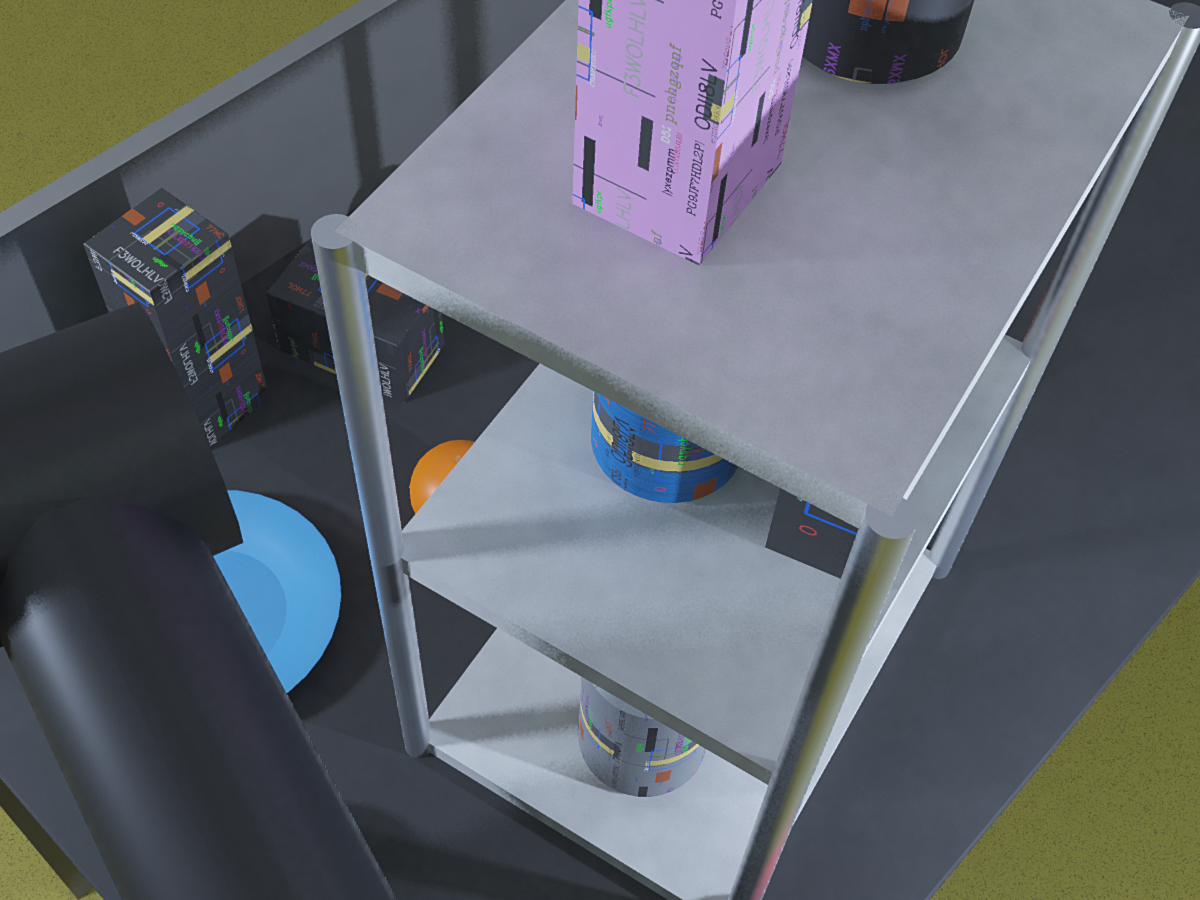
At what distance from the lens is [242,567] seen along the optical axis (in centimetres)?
109.4

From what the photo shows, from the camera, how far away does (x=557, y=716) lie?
102.1 centimetres

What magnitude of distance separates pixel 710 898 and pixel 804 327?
51.2 centimetres

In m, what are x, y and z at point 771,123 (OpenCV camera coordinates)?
(0.068, -0.130, 0.581)

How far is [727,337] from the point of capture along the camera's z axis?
56.7 centimetres

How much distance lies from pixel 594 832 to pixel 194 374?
44.8 centimetres

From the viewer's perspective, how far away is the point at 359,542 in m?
1.115

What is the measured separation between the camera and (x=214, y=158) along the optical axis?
113.7cm

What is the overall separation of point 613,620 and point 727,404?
0.850 feet

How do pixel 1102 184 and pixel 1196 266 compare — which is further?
pixel 1196 266

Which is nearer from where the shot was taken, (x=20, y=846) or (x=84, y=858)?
(x=84, y=858)

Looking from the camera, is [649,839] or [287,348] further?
[287,348]

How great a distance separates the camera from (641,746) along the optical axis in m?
0.915

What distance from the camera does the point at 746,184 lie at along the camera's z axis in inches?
23.26

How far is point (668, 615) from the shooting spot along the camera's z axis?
0.784 meters

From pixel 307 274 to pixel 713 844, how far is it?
54.6 cm

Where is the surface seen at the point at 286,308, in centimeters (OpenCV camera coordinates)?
(-25.0, -11.3, 115.9)
